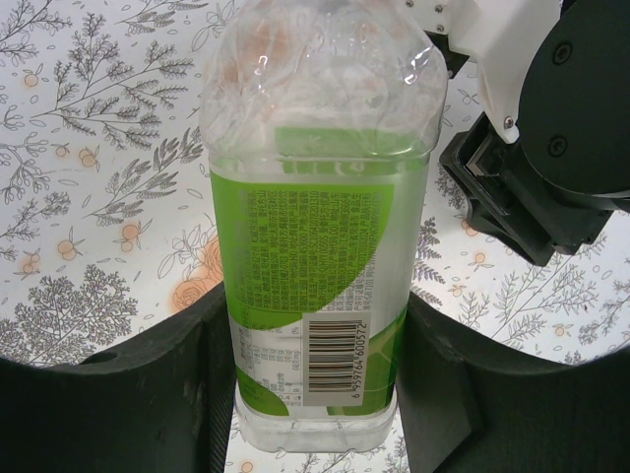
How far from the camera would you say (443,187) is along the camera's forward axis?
31.2cm

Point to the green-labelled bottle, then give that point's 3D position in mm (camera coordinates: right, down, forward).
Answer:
(315,236), at (1, 0, 87)

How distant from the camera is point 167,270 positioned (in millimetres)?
292

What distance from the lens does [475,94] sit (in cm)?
31.3

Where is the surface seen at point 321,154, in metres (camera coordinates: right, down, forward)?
(0.002, -0.017, 0.080)

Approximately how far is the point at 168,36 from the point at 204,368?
0.907ft

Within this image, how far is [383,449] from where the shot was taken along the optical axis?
31.3 centimetres

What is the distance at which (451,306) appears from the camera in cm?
31.6

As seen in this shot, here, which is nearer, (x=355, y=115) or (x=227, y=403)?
(x=355, y=115)

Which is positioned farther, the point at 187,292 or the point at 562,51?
the point at 187,292

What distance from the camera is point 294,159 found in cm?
8.0

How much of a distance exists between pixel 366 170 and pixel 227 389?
0.081 meters

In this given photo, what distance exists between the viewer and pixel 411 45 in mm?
83

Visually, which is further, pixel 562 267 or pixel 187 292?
pixel 562 267

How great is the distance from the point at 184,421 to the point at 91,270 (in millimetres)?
246

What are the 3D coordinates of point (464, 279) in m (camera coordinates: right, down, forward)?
(0.126, 0.035, 0.316)

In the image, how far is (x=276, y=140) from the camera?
7.9 centimetres

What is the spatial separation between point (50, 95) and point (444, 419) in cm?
32.9
